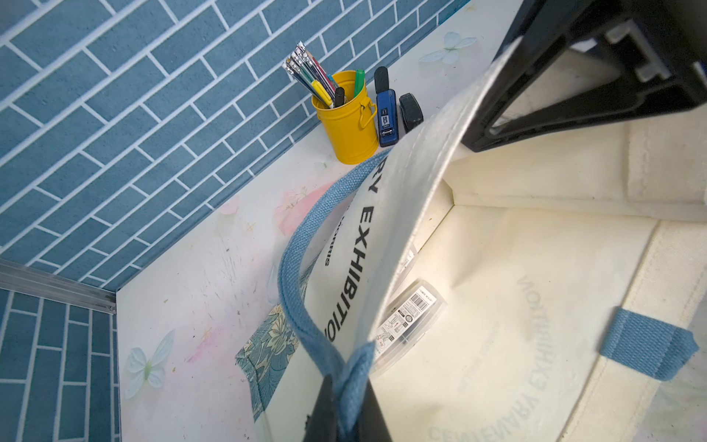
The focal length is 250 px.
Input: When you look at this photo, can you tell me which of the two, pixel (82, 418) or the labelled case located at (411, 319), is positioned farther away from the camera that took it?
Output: Pixel (82, 418) is deeper.
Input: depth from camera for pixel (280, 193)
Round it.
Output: 52 cm, roughly.
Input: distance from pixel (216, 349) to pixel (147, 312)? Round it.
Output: I'd say 21 cm.
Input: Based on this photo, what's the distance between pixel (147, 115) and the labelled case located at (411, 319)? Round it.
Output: About 53 cm.
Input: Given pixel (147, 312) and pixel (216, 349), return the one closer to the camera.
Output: Looks like pixel (216, 349).
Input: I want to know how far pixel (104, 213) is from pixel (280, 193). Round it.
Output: The distance is about 34 cm.
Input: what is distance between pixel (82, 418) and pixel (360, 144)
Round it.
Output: About 65 cm.
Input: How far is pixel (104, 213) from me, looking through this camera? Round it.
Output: Around 48 cm.
